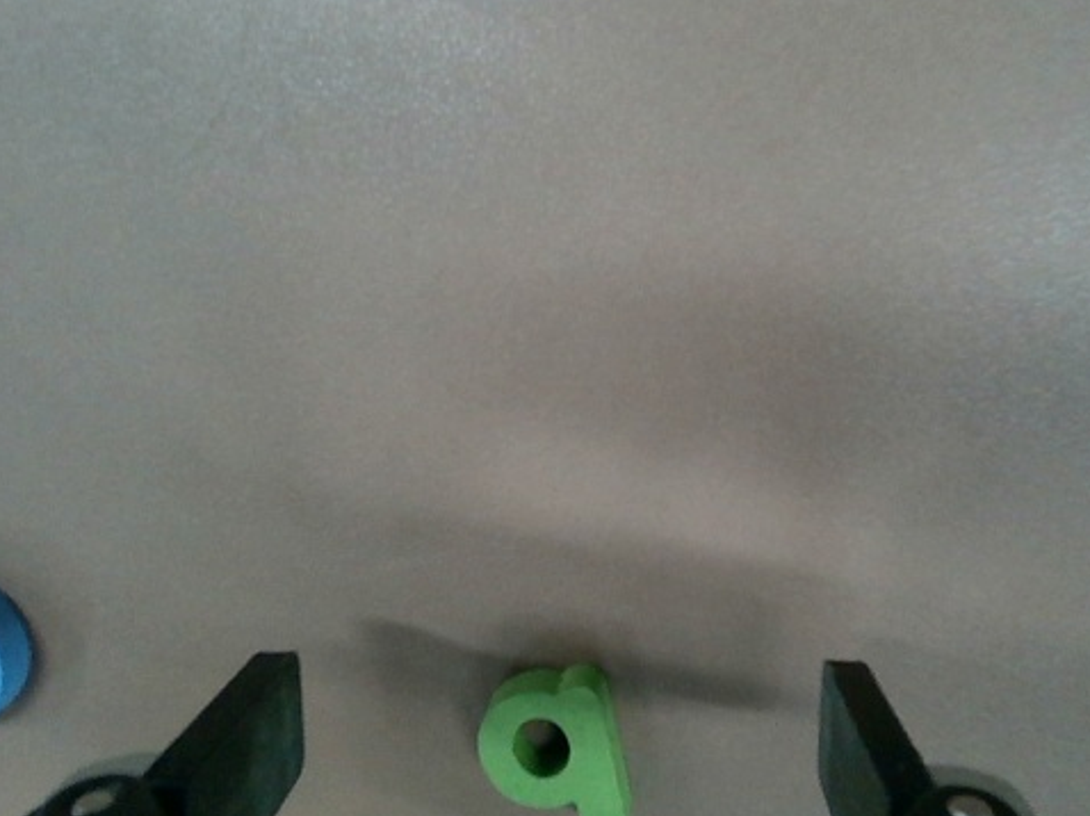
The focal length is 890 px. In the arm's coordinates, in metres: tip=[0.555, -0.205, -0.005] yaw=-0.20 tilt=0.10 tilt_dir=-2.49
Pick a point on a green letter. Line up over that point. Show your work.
Green letter: pixel (562, 746)
Where the gripper would land: (562, 701)
Gap right in the image ≈ -0.001 m
Gap up in the image ≈ -0.009 m
Image right, in the arm's axes = (cos(yaw), sin(yaw)) = (cos(-0.20), sin(-0.20)) = (0.980, -0.199)
Image up, in the arm's axes = (-sin(yaw), cos(yaw)) = (0.199, 0.980)
Move = gap right × image right + gap up × image up = -0.001 × (0.980, -0.199) + (-0.009) × (0.199, 0.980) = (-0.003, -0.009) m
New position = tip + move = (0.555, -0.205) + (-0.003, -0.009) = (0.552, -0.214) m
Distance to move = √((-0.003)² + (-0.009)²) = 0.009 m
Lined up already (within 0.02 m)? 0.009 < 0.02, so yes
